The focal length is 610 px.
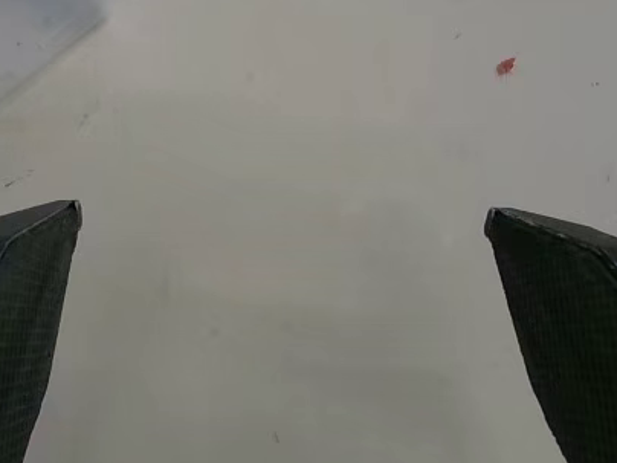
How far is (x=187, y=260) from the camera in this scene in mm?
136

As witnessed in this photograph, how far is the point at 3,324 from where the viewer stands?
0.067 m

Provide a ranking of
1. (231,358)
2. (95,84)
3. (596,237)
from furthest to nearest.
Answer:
1. (95,84)
2. (231,358)
3. (596,237)

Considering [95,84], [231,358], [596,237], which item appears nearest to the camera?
[596,237]

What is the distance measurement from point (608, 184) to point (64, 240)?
0.413 ft

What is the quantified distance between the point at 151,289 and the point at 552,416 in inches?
3.22

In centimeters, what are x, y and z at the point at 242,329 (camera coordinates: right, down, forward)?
(-1.4, 2.1, 12.7)

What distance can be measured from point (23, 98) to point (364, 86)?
0.315 feet

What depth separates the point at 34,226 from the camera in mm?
77

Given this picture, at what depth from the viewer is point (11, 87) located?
163 mm

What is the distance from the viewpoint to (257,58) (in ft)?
0.561

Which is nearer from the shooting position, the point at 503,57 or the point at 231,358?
the point at 231,358

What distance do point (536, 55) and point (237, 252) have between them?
10.6 cm

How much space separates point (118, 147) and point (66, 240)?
6.7 centimetres

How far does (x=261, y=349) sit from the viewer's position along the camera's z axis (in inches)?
4.93

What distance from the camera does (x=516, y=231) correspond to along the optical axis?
0.094 meters

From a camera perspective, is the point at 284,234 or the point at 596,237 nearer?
the point at 596,237

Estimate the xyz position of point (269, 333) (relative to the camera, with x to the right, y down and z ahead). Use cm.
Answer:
(-0.8, 2.1, 12.7)

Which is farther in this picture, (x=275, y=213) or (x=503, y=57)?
(x=503, y=57)

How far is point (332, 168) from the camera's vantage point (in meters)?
0.150

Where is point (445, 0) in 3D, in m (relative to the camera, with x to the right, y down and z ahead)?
(0.042, -0.071, 0.185)

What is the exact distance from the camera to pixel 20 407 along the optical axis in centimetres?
7.2
